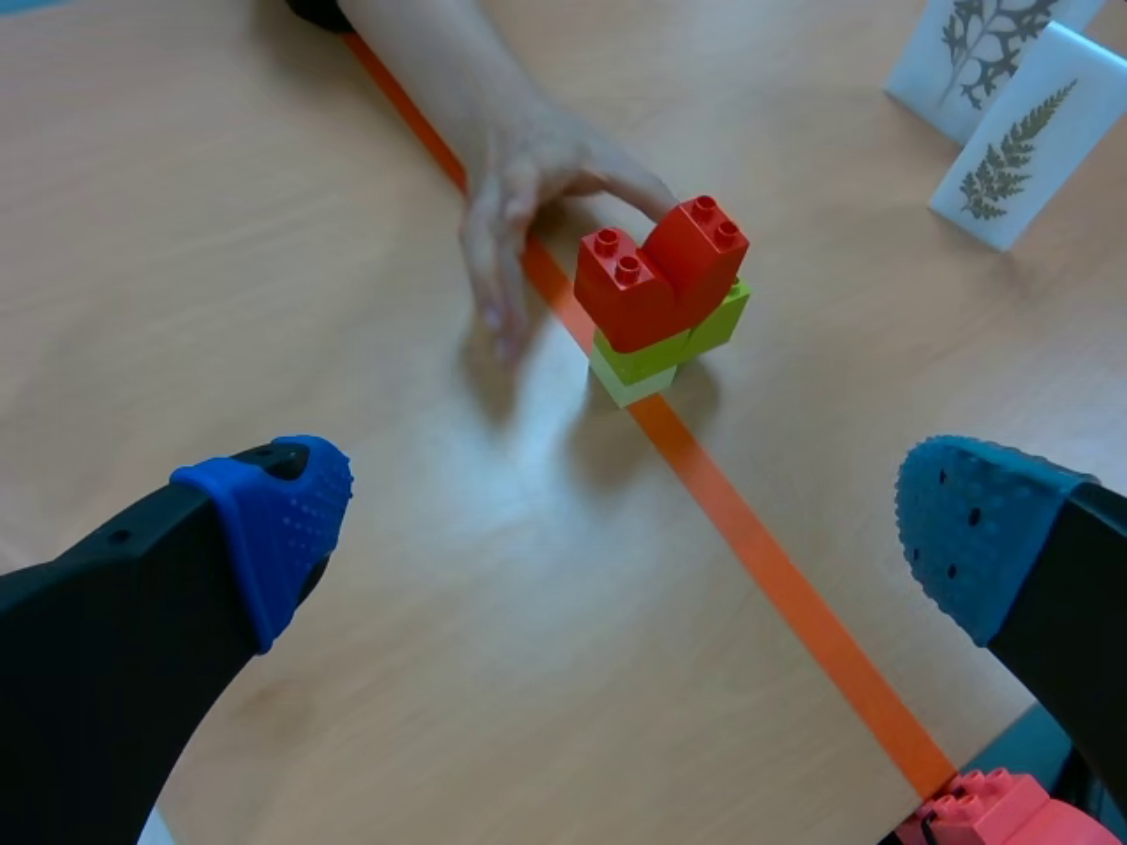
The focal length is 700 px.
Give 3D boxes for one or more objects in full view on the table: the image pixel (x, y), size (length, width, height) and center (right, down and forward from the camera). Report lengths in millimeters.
1. red and green toy block stack: [657, 305]; [78, 35, 98]; [43, -48, 321] mm

